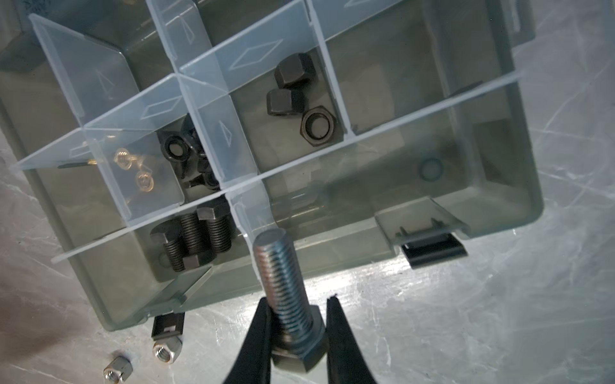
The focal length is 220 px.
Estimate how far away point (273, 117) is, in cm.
16.5
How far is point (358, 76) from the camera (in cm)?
14.9
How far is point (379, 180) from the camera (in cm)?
16.1
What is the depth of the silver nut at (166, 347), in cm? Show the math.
Physical span ≈ 2.6 cm
Endpoints: (155, 342), (179, 354)
Span in the image = √((179 - 155)² + (354 - 342)²) = 27 px
Depth = focal length × physical span / span in the image = 220 × 2.6 / 27 = 21.2 cm
